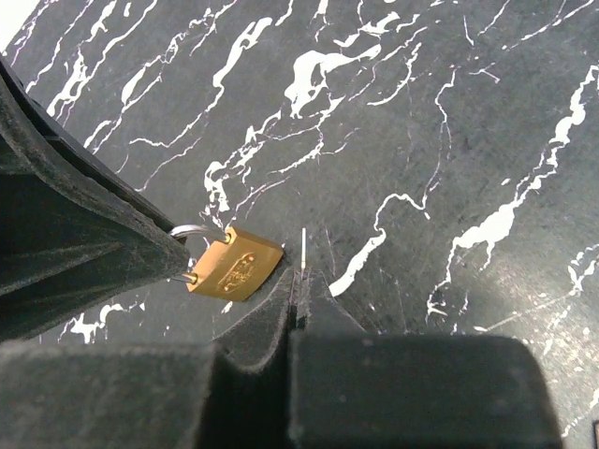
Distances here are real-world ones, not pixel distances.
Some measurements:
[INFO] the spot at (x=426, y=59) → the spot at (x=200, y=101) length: 13.4 centimeters.
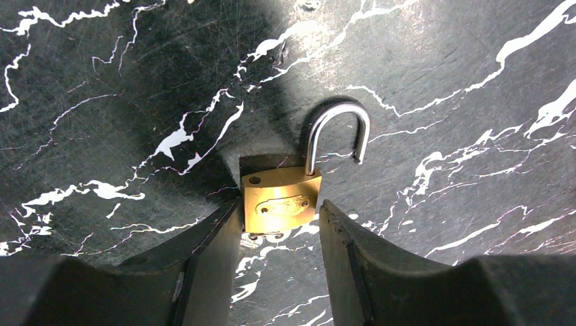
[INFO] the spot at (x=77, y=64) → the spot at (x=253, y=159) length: 7.3 centimeters.
